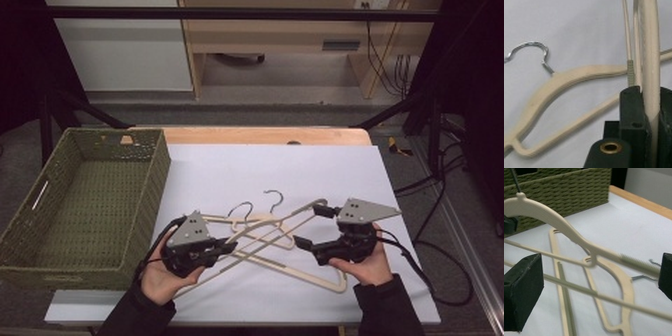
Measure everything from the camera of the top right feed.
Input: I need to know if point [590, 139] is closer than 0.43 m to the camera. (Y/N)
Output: Y
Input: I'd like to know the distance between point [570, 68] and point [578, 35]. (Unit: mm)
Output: 63
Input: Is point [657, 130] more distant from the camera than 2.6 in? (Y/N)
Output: Y
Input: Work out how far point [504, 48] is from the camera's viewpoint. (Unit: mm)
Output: 348
